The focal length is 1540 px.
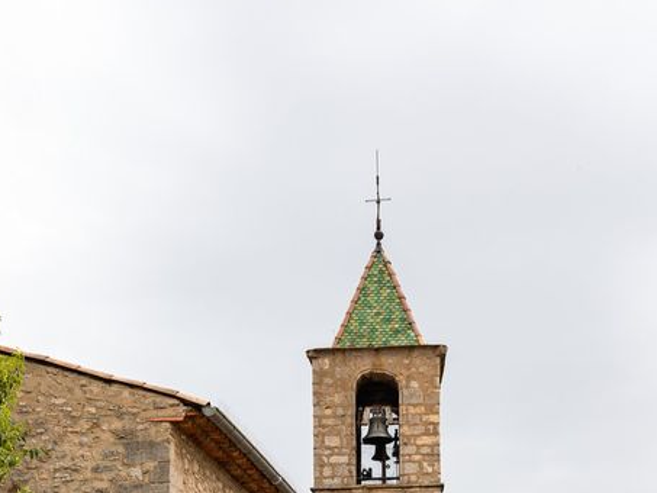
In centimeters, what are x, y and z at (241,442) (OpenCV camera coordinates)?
(-94, 212, 1651)

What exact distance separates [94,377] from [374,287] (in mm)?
14786

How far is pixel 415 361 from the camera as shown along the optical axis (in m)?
29.0

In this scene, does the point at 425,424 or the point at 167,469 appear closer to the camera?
the point at 167,469

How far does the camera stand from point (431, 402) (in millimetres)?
28788

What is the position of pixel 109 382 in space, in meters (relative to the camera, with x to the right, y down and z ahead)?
(-2.28, 1.41, 15.98)

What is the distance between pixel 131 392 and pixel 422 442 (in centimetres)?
1334

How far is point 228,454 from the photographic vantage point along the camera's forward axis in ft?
55.7

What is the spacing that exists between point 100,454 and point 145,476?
0.57 metres

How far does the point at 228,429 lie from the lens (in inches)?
633

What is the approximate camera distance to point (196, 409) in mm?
15656

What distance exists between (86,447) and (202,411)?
133 cm

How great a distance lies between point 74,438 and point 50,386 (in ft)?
2.08

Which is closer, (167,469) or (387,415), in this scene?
(167,469)

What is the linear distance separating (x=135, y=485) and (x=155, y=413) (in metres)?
0.75

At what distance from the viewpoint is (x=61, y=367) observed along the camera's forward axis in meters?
16.1

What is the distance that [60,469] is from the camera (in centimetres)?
1585

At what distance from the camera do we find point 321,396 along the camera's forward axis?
95.1 feet

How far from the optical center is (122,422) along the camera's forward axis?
1586 cm

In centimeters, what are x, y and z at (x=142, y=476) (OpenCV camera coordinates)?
(-189, 234, 1562)
